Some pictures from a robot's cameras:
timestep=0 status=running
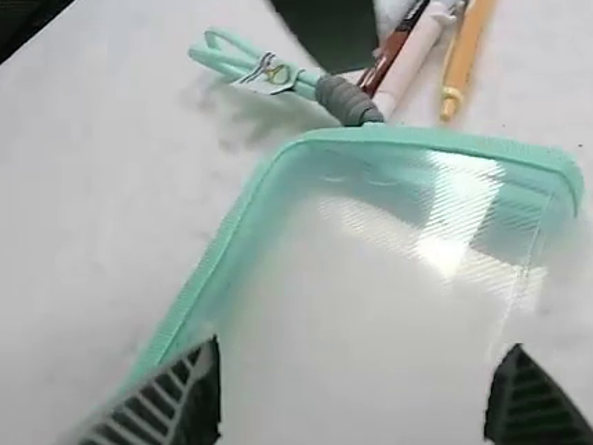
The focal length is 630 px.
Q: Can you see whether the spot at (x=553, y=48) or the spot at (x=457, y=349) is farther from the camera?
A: The spot at (x=553, y=48) is more distant.
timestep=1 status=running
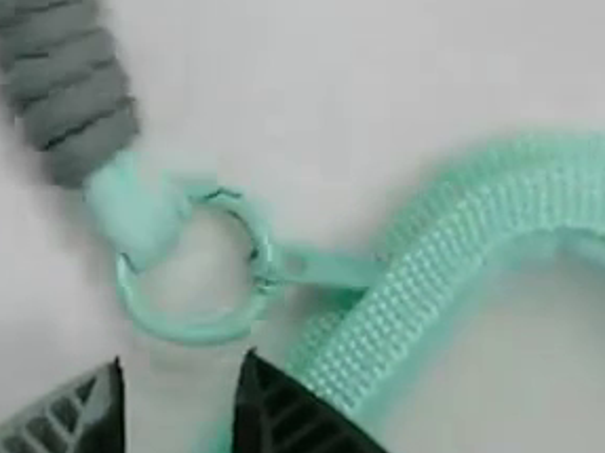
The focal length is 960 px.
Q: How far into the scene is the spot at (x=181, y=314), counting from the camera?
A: The spot at (x=181, y=314) sits about 6.5in away.
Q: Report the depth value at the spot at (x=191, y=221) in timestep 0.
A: I'd estimate 10.8in.
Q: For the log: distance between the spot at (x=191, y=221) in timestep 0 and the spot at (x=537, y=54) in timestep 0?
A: Around 6.3in, point to point.
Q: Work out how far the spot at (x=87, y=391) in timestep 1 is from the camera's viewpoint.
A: That's 4.9in.
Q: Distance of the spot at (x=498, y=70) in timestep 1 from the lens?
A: Its depth is about 6.2in.
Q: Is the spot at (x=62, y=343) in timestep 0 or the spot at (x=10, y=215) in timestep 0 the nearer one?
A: It's the spot at (x=62, y=343) in timestep 0.
